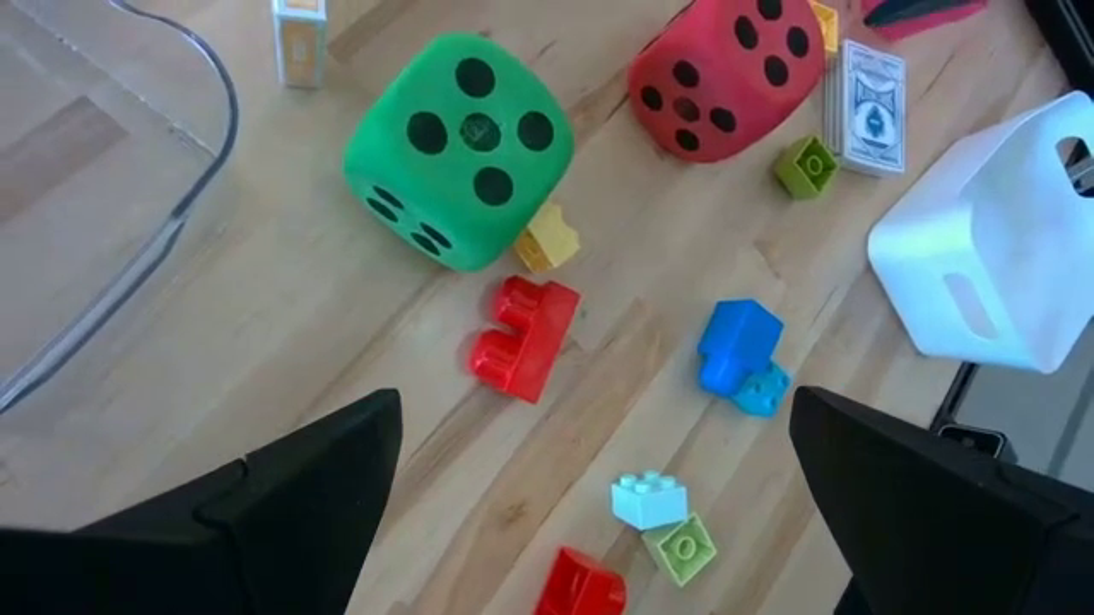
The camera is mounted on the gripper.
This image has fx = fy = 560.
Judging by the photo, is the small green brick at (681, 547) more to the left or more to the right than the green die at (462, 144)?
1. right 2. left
1
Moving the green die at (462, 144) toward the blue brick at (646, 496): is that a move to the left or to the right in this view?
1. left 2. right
2
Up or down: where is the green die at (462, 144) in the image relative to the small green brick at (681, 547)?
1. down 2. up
2
